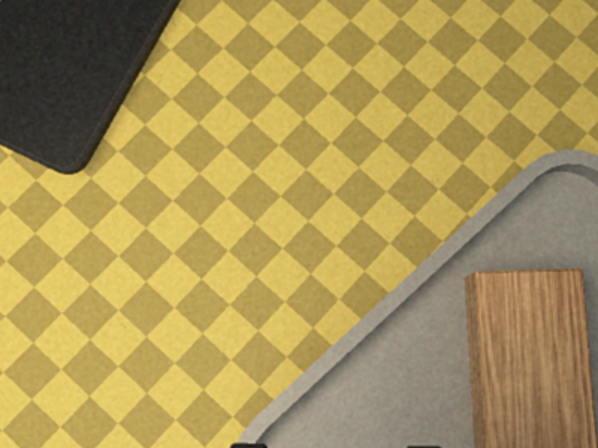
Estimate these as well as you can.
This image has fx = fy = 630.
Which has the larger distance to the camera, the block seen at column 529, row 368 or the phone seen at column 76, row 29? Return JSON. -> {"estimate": "phone"}
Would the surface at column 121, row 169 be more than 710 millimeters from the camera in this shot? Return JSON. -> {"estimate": false}
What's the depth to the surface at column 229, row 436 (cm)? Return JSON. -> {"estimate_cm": 27.2}
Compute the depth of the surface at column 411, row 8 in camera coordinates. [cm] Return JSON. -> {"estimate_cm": 31.1}
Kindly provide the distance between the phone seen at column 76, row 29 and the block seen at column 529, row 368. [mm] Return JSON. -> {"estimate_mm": 253}
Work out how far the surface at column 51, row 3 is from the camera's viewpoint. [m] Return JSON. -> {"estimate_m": 0.310}
